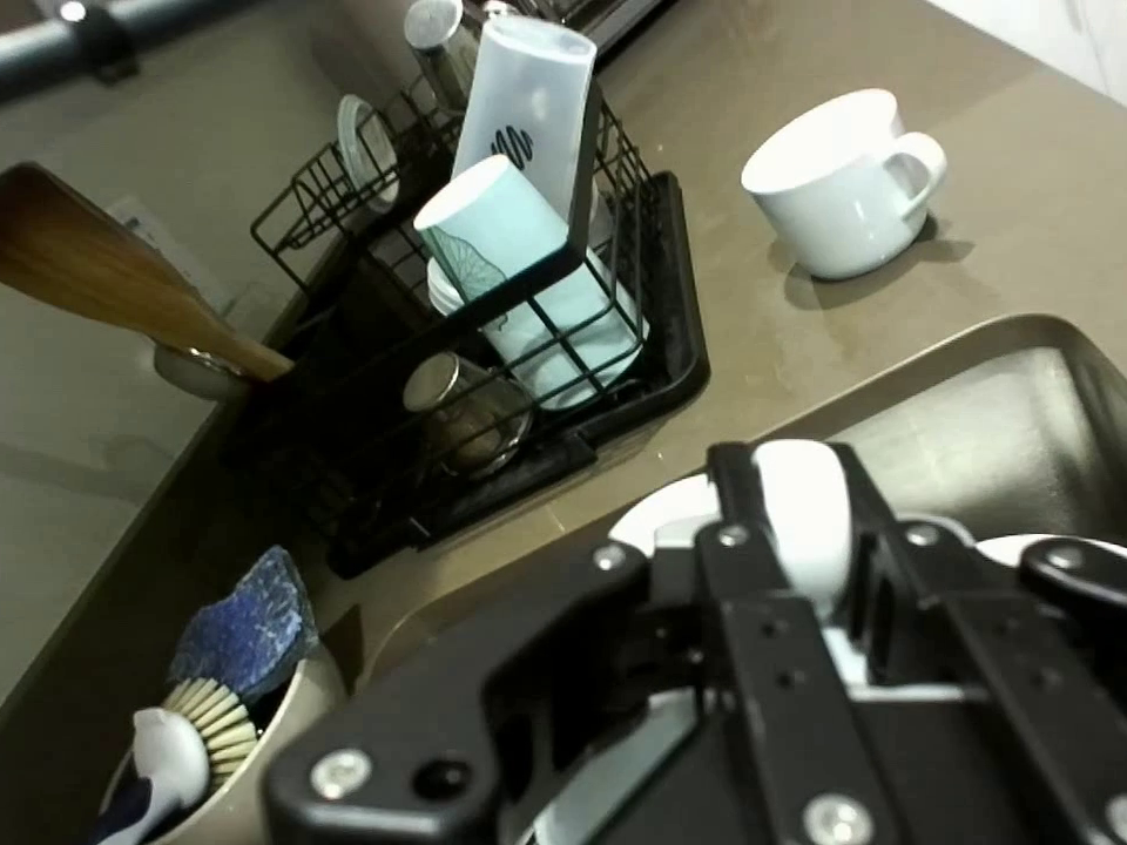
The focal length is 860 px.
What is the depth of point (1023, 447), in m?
0.442
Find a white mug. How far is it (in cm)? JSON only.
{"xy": [842, 177], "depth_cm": 44.4}
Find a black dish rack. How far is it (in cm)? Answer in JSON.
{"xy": [330, 444], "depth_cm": 54.3}
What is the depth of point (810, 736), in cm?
8.0
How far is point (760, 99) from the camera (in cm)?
82.1
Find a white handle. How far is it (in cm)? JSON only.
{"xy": [915, 148], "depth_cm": 43.0}
